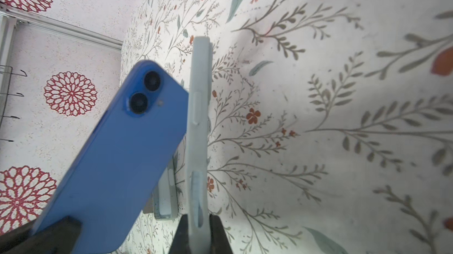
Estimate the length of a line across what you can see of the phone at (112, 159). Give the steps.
Physical size ≈ 6.8 cm
Edge pixels: (85, 142), (155, 186)
Size in the image = sqrt((155 - 85)^2 + (186 - 142)^2) = 83 px
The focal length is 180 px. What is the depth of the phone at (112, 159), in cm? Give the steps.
Distance = focal length * physical size / size in the image = 180 * 6.8 / 83 = 14.7 cm
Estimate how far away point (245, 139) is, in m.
0.16
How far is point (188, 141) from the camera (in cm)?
8.9
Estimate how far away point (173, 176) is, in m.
0.27
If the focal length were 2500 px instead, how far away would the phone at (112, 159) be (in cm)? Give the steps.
Distance = focal length * physical size / size in the image = 2500 * 6.8 / 83 = 204.8 cm
